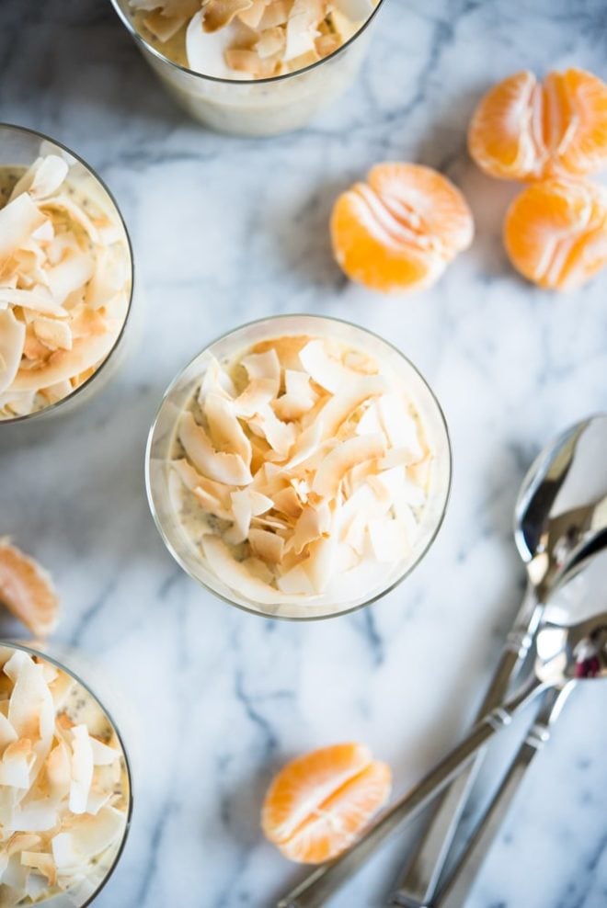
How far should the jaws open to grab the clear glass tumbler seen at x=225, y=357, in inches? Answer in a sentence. I'd put it at 3.5 in.
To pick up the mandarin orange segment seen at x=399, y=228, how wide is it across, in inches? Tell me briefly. Somewhere near 1.7 in.
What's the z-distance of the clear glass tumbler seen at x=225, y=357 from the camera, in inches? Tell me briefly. 16.6 in or so.
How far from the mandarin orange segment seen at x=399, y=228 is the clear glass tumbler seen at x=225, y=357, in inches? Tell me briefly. Estimated: 3.0 in.
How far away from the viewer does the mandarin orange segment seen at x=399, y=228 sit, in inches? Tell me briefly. 17.9 in, roughly.
